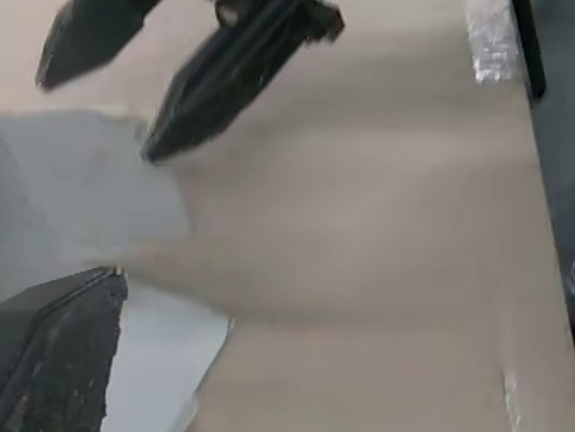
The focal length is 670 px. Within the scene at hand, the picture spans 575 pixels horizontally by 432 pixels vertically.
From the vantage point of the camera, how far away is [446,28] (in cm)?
39.6

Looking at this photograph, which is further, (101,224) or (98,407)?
(101,224)

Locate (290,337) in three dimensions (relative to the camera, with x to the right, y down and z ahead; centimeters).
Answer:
(0.2, 4.8, 26.3)

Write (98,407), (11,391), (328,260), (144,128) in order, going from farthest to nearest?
(328,260), (144,128), (98,407), (11,391)

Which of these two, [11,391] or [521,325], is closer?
[11,391]

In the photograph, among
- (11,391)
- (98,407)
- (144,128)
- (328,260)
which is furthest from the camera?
(328,260)

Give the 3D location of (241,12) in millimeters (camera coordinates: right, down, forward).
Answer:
(-16, -73, 244)

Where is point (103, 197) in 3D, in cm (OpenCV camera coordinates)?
(-7.0, -0.7, 25.9)

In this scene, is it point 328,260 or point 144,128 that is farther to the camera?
point 328,260

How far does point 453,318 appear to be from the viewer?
0.870 feet

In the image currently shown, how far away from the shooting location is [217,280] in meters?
0.282

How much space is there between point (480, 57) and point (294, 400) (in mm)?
233

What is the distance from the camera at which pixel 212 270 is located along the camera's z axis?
28.5 cm

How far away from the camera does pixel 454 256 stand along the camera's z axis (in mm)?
285

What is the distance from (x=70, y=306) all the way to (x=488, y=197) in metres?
0.256

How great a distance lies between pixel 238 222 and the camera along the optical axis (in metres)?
0.301

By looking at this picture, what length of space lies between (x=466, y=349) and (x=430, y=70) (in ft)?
0.572

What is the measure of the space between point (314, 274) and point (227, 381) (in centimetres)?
5.9

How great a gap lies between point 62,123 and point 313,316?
11.8 cm

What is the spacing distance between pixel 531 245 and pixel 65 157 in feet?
0.638

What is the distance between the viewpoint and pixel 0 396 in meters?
0.064

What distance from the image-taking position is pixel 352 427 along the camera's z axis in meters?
0.238

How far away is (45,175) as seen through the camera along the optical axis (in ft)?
0.820
